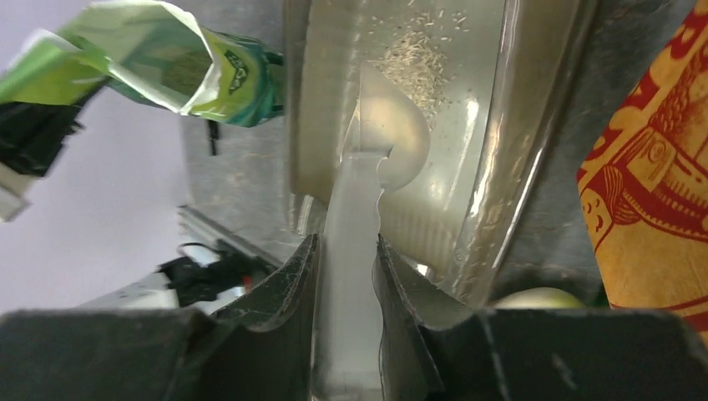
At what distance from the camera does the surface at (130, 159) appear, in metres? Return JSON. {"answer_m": 0.823}
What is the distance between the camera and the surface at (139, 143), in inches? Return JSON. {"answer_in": 32.5}
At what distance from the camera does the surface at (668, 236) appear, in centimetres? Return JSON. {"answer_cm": 11.2}
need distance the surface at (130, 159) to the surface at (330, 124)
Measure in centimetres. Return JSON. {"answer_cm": 62.5}
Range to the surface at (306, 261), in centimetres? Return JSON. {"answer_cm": 11.3}
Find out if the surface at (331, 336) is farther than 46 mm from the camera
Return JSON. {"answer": true}
